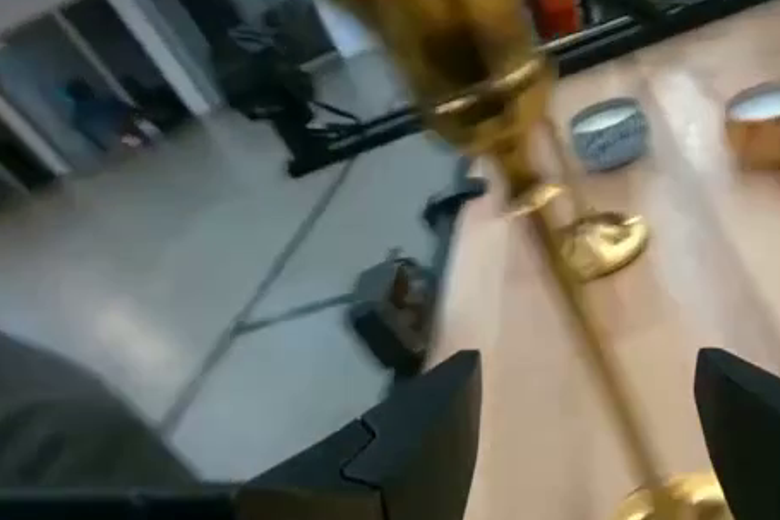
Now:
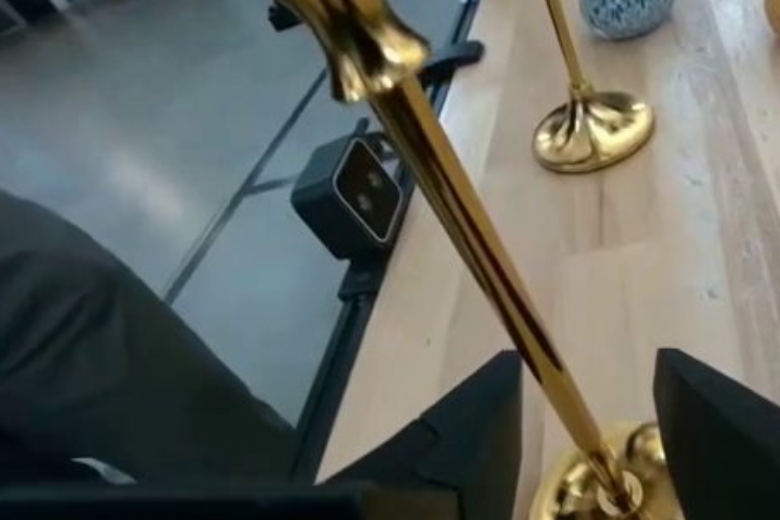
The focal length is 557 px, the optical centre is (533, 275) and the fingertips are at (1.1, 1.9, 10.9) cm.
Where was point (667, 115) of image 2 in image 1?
[656, 227]
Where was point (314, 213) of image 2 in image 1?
[367, 328]
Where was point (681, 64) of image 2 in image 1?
[660, 185]
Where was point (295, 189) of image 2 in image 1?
[352, 307]
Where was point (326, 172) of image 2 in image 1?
[374, 292]
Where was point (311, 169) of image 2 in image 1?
[359, 290]
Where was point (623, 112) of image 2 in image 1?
[622, 227]
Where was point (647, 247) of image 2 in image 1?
[655, 333]
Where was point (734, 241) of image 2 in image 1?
[729, 323]
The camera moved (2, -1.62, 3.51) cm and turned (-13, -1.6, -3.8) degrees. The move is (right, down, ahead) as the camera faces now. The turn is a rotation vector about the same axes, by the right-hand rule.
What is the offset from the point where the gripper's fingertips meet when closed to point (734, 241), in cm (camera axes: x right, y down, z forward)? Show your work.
In image 1: (729, 323)
Lens distortion: small
Corrected for the turn = (729, 323) rotated by (13, 1.6, 3.8) degrees = (748, 210)
Disparity in y = 210 - 241 = -31 px
Pixels from centre = 210 - 275 = -65 px
Depth = (focal length * move down - pixels from centre * move ahead) / disparity = (557 * (-1.62) - (-65) * 3.51) / (-31) = (-902.34 - (-228.15)) / (-31) = -674.19 / (-31) = 21.7 cm
Right of the camera = (x - centre x) * depth / focal length = (734 - 533) * 21.7 / 557 = 7.8 cm
Down from the camera = (y - centre y) * depth / focal length = (241 - 275) * 21.7 / 557 = -1.3 cm
From the fingertips = (right, down, depth) - fingertips = (7.8, -1.3, 21.7) - (1.1, 1.9, 10.9) = (6.7, -3.2, 10.8) cm
Between the fingers? no
